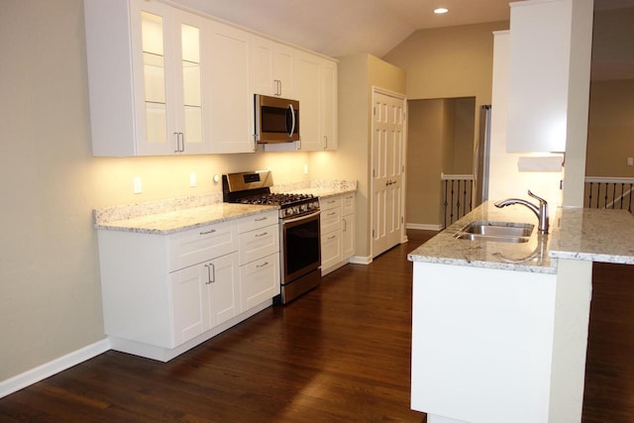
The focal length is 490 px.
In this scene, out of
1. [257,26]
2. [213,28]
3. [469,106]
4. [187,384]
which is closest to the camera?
[187,384]

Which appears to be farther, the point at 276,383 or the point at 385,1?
the point at 385,1

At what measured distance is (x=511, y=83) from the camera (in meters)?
3.44

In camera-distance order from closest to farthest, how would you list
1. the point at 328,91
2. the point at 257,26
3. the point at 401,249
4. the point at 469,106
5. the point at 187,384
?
the point at 187,384
the point at 257,26
the point at 328,91
the point at 401,249
the point at 469,106

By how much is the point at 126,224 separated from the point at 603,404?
10.3 ft

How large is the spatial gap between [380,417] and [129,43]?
271 centimetres

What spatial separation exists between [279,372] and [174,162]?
1939 mm

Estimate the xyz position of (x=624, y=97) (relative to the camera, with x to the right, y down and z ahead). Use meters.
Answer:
(4.87, -1.80, 7.80)

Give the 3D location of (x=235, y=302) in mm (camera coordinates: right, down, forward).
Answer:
(-642, 715, 3867)

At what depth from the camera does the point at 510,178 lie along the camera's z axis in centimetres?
476

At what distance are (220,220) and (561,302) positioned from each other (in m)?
2.35

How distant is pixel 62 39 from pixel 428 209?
628 cm

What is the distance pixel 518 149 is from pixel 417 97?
12.4 feet

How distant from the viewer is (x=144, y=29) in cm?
326

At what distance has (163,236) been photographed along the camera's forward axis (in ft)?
10.4

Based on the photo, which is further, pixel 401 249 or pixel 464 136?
pixel 464 136

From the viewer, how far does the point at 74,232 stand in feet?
10.8

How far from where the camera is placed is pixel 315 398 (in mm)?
2836

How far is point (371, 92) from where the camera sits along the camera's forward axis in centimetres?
593

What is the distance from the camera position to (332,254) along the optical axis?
5.54 meters

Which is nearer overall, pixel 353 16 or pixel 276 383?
pixel 276 383

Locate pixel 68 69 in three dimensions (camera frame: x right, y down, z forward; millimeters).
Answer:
(-1619, -924, 3215)

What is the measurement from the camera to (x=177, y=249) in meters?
3.26
